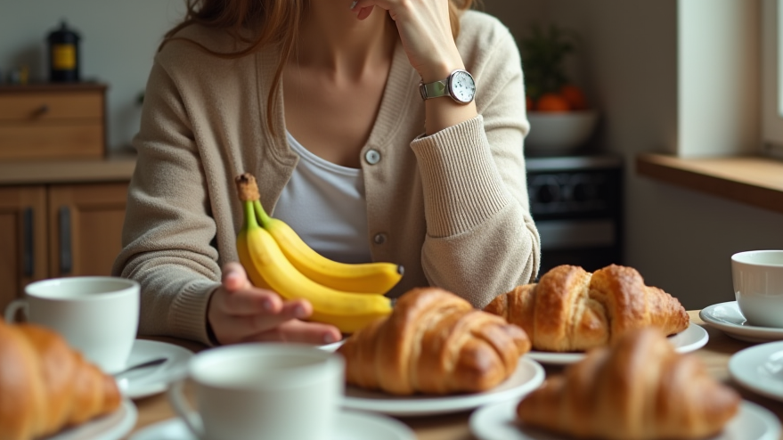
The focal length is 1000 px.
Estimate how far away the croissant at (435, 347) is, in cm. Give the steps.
Edge pixels: (342, 345), (529, 340)
True span parallel to the image plane: about 15.0 cm
Span in the image = sqrt((529 - 342)^2 + (345 - 340)^2) = 187 px
Distance from the camera = focal length * true span / span in the image = 1000 * 15.0 / 187 = 80.2 cm
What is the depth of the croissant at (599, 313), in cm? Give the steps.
Edge pixels: (485, 311), (679, 302)
True span parallel to the image plane: about 18.2 cm
Span in the image = sqrt((679 - 485)^2 + (311 - 302)^2) = 194 px
Distance from the camera = focal length * true span / span in the image = 1000 * 18.2 / 194 = 93.8 cm
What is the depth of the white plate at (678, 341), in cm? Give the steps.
Edge pixels: (540, 362), (707, 334)
True span parallel to the image plane: about 15.7 cm
Span in the image = sqrt((707 - 540)^2 + (362 - 334)^2) = 169 px
Distance from the camera = focal length * true span / span in the image = 1000 * 15.7 / 169 = 92.9 cm
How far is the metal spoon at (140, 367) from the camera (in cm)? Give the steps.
Edge pixels: (113, 374), (168, 359)
True span parallel to the image plane: about 5.1 cm
Span in the image = sqrt((168 - 113)^2 + (374 - 359)^2) = 57 px
Distance from the camera = focal length * true span / span in the image = 1000 * 5.1 / 57 = 89.5 cm
